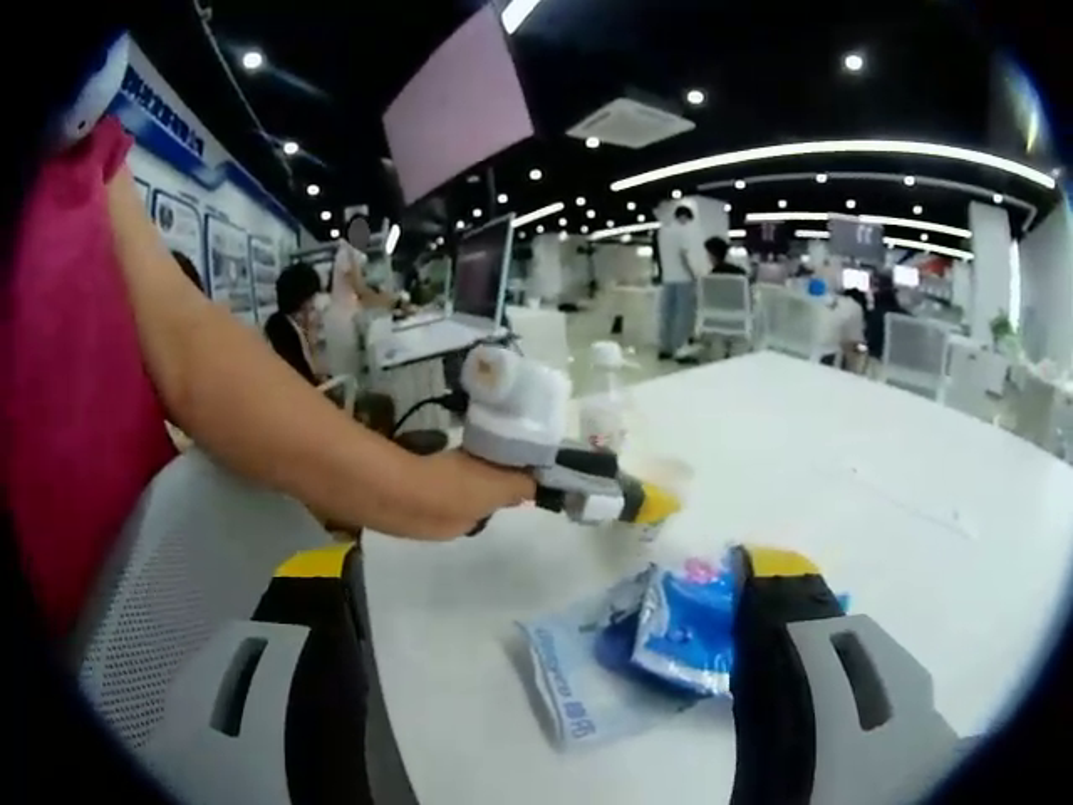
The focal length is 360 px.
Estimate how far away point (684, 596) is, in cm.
18.4
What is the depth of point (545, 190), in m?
4.775
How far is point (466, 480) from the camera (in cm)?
23.1
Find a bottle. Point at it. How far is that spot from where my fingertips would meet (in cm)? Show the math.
Where the fingertips would meet: pixel (573, 541), depth ≈ 12.8 cm
Bottle: pixel (606, 401), depth ≈ 36.2 cm
Ahead = object depth − fingertip depth = 36.2 − 12.8 = 23.4 cm
Right of the fingertips ≈ 5.3 cm
Down from the fingertips ≈ -5.0 cm
Total distance = √(ahead² + right² + down²) = √(23.4² + 5.3² + (-5.0)²) = 24.5 cm
